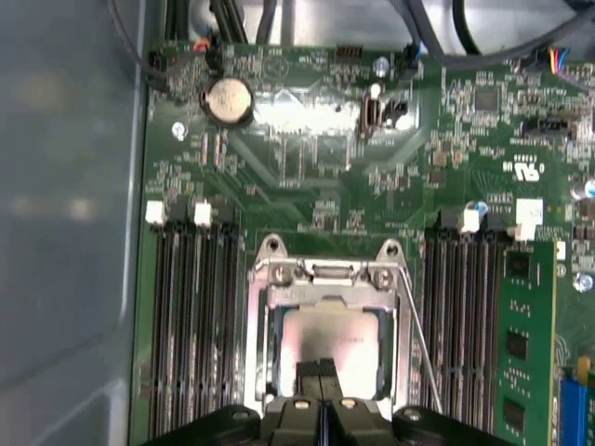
Tell me the distance from the camera to the cpu cover seen at (258, 325).
A: 10 cm B: 5 cm C: 3 cm D: 17 cm
-> D: 17 cm
So how far is the green motherboard seen at (307, 186) from the cpu cover seen at (258, 325)?
A: 12 cm B: 7 cm
-> B: 7 cm
Does the camera see the spot at (301, 426) from a shorter distance than the spot at (579, 412)?
A: Yes B: No
-> A: Yes
